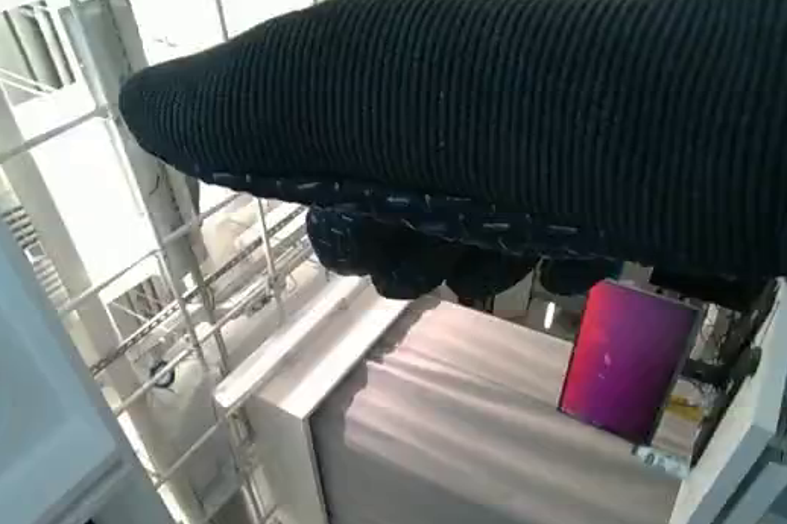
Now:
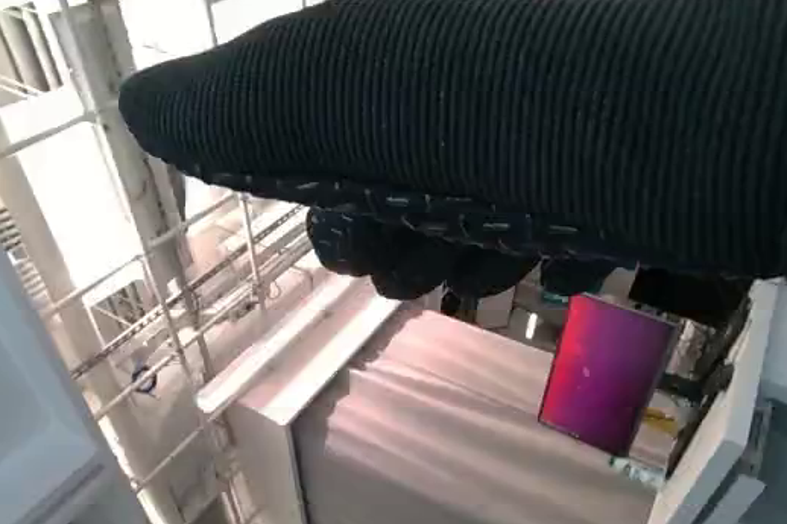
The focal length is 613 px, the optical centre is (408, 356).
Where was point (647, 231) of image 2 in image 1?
on the gripper
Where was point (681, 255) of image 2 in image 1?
on the gripper
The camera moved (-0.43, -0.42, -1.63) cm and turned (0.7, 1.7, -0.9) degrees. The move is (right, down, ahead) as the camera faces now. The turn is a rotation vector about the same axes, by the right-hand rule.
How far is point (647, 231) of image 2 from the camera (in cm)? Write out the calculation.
In image 1: it moves with the camera, so can't triangulate
Estimated depth ~ 7.1 cm
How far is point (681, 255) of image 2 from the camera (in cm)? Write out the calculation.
In image 1: it moves with the camera, so can't triangulate
Estimated depth ~ 7.0 cm
